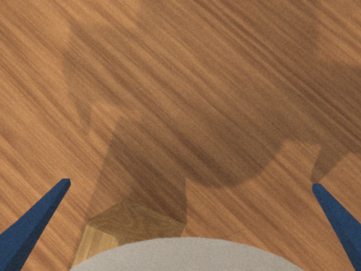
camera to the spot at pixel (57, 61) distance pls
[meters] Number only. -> 0.161
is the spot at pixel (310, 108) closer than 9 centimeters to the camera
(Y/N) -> N
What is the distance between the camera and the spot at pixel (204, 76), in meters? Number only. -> 0.145
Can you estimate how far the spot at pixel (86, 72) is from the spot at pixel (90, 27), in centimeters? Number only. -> 2.3
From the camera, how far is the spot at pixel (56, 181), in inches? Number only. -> 6.4
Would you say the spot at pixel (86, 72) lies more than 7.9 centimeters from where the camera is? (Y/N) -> Y
